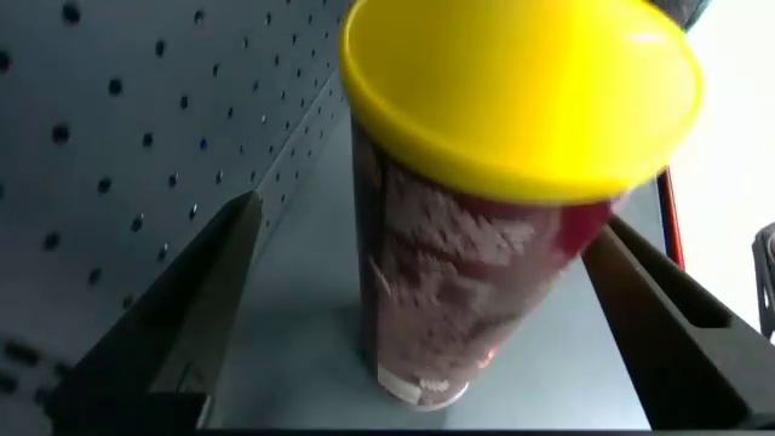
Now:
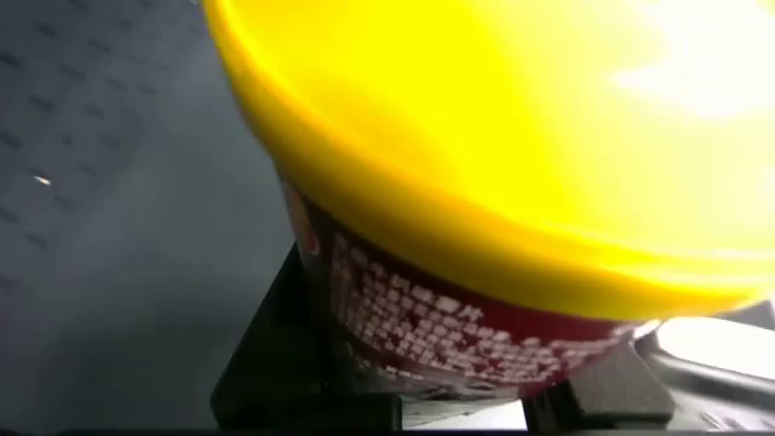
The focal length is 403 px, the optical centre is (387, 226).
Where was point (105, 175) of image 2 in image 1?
[285, 235]
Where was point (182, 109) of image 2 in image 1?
[340, 177]
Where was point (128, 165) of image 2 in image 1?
[301, 226]
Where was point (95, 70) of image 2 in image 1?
[283, 149]
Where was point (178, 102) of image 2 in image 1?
[337, 170]
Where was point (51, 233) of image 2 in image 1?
[248, 284]
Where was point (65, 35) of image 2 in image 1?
[272, 126]
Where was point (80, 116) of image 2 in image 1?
[271, 187]
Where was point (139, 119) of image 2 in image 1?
[307, 185]
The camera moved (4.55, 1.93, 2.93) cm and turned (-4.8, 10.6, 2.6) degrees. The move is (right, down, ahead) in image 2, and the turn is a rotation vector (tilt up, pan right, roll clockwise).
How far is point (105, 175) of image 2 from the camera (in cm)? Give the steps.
In image 1: (285, 235)
Lens distortion: small
Corrected for the turn = (285, 235) rotated by (4.8, -10.6, -2.6) degrees = (200, 207)
Parallax in x = 200 - 105 = 95 px
Pixels from centre = 200 - 387 = -187 px
Depth = (focal length * move right - pixels from centre * move ahead) / parallax = (403 * 4.55 - (-187) * 2.93) / 95 = (1833.65 - (-547.91)) / 95 = 2381.56 / 95 = 25.1 cm
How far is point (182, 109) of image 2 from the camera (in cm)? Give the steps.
In image 1: (340, 177)
Lens distortion: small
Corrected for the turn = (340, 177) rotated by (4.8, -10.6, -2.6) degrees = (257, 144)
Parallax in x = 257 - 182 = 75 px
Pixels from centre = 257 - 387 = -130 px
Depth = (focal length * move right - pixels from centre * move ahead) / parallax = (403 * 4.55 - (-130) * 2.93) / 75 = (1833.65 - (-380.9)) / 75 = 2214.55 / 75 = 29.5 cm
